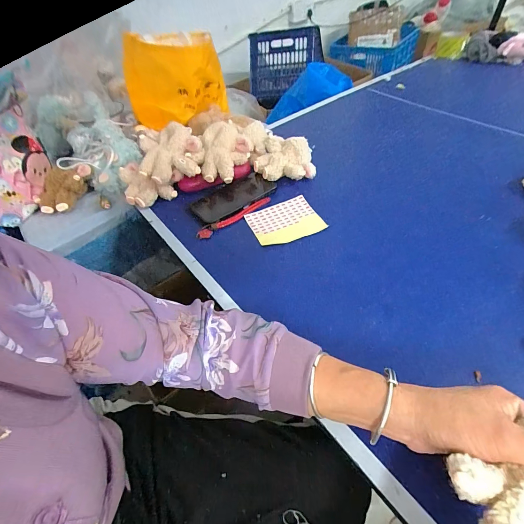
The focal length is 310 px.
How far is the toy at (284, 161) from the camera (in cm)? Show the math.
Opposite edges: (253, 167), (315, 167)
True span ≈ 12.8 cm
Apparent span = 315 − 253 = 62 px
Depth = focal length × true span / apparent span = 310 × 12.8 / 62 = 64.0 cm
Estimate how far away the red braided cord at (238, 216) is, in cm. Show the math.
Opposite edges: (197, 237), (270, 201)
True span ≈ 14.8 cm
Apparent span = √((270 − 197)² + (237 − 201)²) = 81 px
Depth = focal length × true span / apparent span = 310 × 14.8 / 81 = 56.6 cm
